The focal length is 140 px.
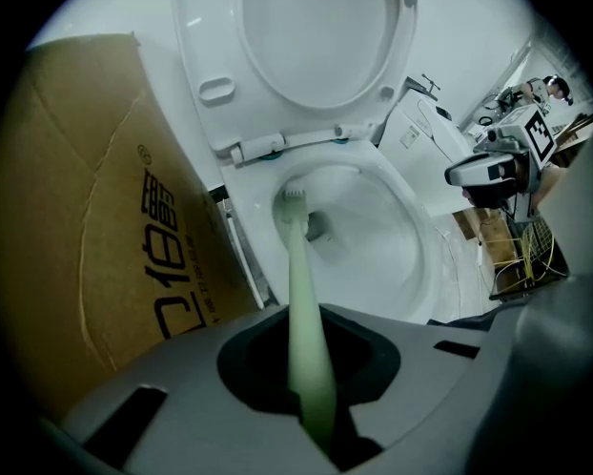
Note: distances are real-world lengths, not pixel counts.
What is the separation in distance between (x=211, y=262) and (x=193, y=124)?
1.240 feet

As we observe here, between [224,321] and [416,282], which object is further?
[416,282]

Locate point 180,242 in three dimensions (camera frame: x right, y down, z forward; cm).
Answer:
(-17.3, 0.8, 18.2)

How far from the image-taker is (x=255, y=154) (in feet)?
0.67

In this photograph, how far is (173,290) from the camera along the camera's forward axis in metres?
0.12

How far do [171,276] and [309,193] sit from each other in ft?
1.05

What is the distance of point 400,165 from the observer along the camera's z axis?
1.952 feet

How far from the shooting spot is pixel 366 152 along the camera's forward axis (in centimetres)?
28.6

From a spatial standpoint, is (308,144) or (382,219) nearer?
(308,144)

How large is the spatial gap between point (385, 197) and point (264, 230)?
0.975 feet

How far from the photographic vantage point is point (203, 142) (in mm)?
351

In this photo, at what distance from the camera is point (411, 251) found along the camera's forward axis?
272 mm

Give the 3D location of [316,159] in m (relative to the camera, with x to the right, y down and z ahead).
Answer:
(0.041, -0.155, 0.264)

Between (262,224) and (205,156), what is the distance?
41.4 centimetres

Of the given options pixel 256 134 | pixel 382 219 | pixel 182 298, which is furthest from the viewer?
pixel 382 219

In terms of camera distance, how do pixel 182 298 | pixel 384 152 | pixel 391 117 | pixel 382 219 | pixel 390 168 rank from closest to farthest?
1. pixel 182 298
2. pixel 390 168
3. pixel 382 219
4. pixel 391 117
5. pixel 384 152

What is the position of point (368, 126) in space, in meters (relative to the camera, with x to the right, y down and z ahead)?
(0.159, -0.247, 0.251)

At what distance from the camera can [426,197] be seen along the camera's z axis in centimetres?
56.6

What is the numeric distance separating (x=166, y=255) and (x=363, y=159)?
0.39m

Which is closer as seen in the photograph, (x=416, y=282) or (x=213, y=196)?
(x=416, y=282)

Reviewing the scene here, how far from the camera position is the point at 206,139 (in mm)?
349

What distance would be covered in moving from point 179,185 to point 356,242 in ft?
1.46

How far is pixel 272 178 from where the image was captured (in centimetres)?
22.7
